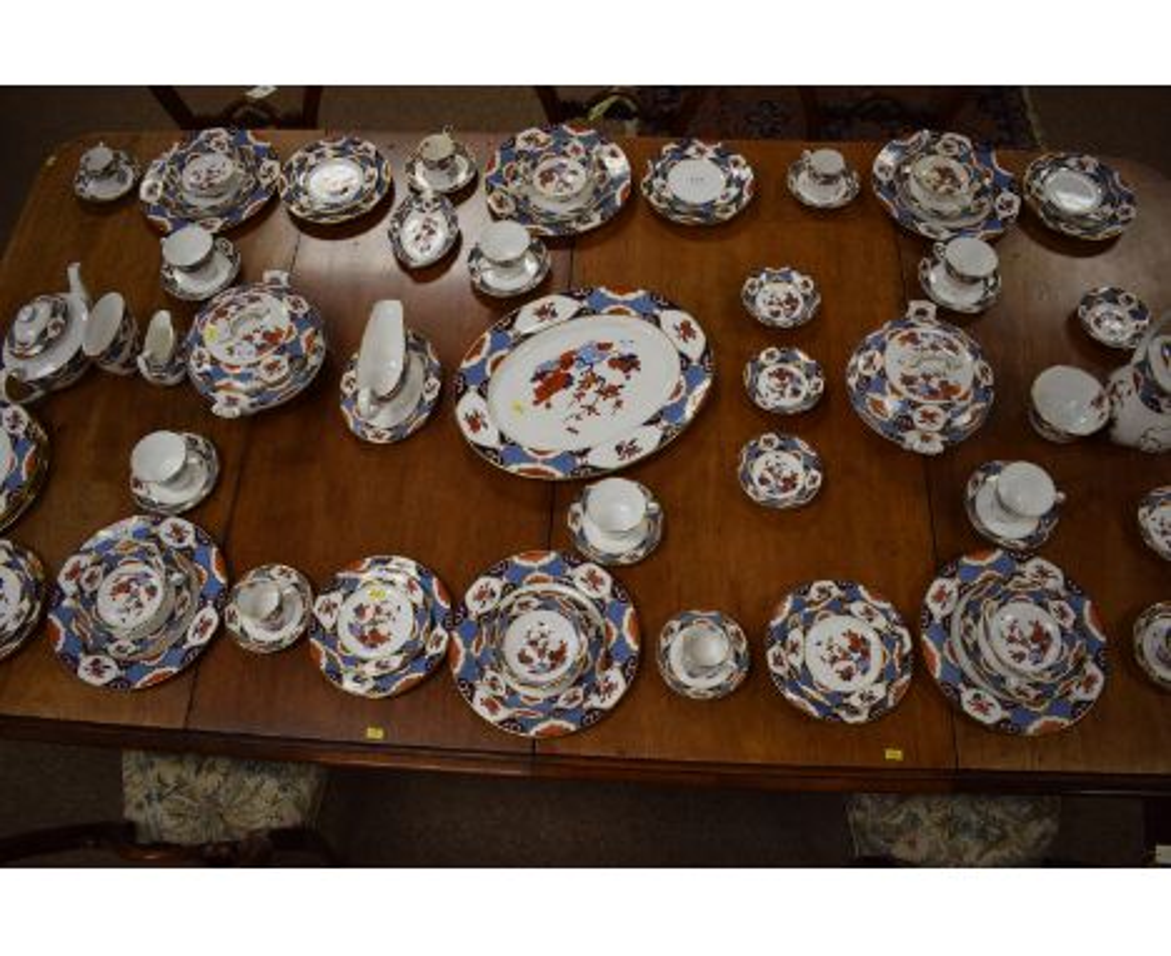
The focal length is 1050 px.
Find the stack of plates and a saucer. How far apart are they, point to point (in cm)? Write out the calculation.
Stack of plates: pixel (544, 644), depth ≈ 142.4 cm
Saucer: pixel (409, 396), depth ≈ 158.5 cm
Difference in the image plane ≈ 40.8 cm
Depth difference = 158.5 - 142.4 = 16.1 cm
Distance = √(difference in the image plane² + depth difference²) = √(40.8² + 16.1²) = 43.9 cm
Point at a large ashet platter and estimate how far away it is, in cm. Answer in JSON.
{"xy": [581, 384], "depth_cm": 160.2}
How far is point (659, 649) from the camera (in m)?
1.423
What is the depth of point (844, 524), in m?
1.494
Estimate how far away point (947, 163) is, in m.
1.748
